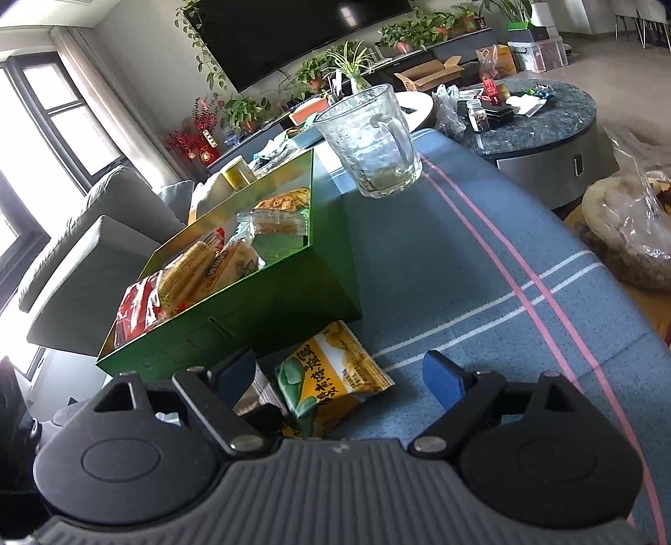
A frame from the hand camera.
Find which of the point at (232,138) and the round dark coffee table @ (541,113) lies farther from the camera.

The point at (232,138).

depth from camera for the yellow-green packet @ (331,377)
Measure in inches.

6.8 inches.

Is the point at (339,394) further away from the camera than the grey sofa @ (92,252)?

No.

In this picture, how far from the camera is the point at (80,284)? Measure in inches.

20.0 inches.

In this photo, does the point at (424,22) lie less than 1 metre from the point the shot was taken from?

No.

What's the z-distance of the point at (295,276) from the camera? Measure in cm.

18.5 centimetres.

